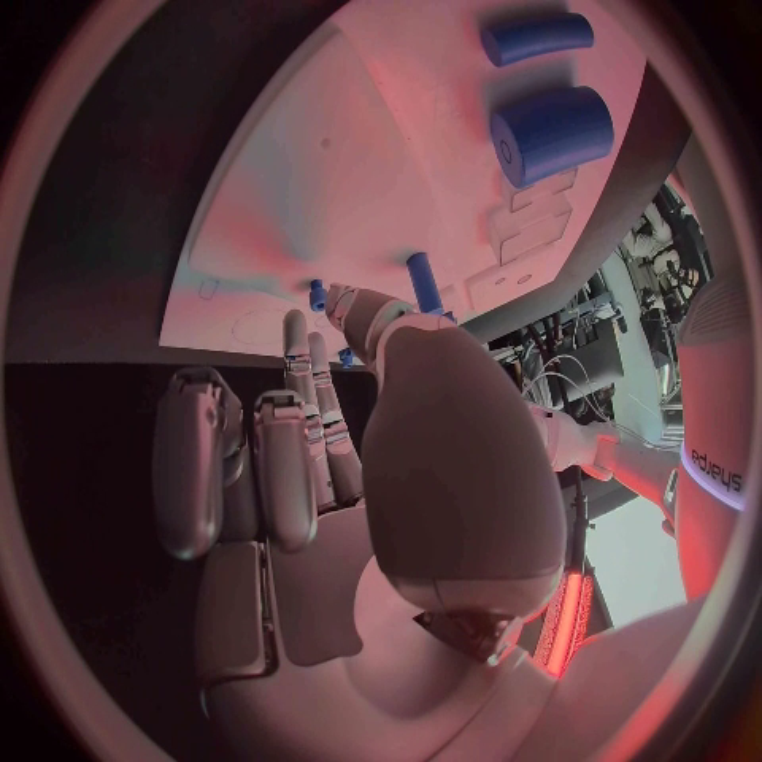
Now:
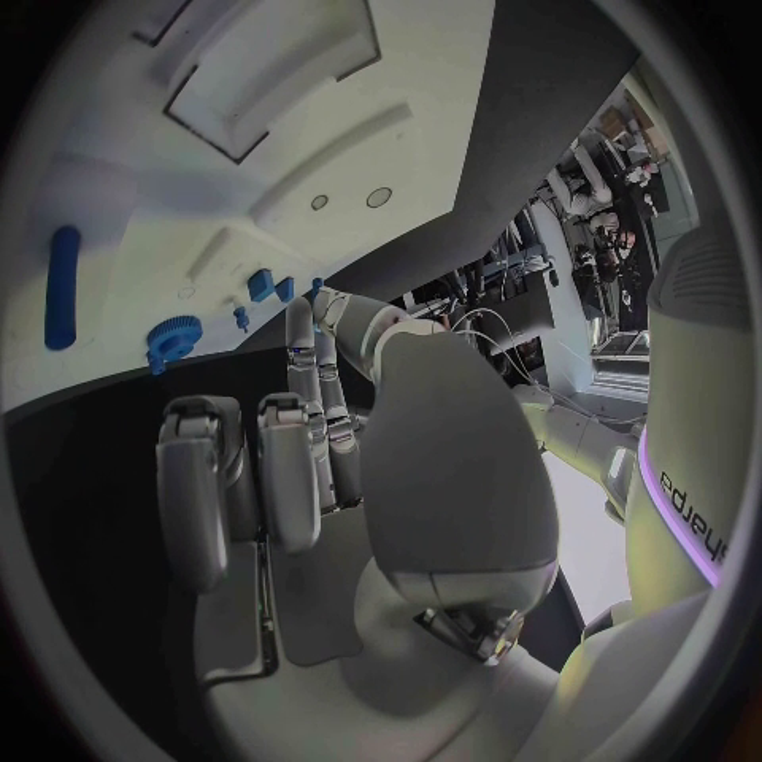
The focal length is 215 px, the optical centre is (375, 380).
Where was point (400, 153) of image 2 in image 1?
[545, 245]
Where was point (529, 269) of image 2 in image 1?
[599, 316]
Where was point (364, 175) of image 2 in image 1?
[525, 257]
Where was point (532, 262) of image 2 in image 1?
[601, 310]
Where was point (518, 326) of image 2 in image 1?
[592, 373]
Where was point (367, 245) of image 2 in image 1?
[501, 298]
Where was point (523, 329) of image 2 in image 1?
[596, 376]
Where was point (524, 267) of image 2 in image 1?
[594, 315]
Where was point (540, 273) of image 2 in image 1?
[609, 321]
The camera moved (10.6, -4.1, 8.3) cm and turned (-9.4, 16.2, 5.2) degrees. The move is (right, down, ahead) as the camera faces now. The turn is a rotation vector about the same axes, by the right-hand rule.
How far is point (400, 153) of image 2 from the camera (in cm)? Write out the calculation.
In image 1: (545, 245)
Lens distortion: too large to triangulate
Depth ≈ 11.6 cm
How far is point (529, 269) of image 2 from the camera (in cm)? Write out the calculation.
In image 1: (599, 316)
Lens distortion: too large to triangulate
Depth ≈ 116.9 cm
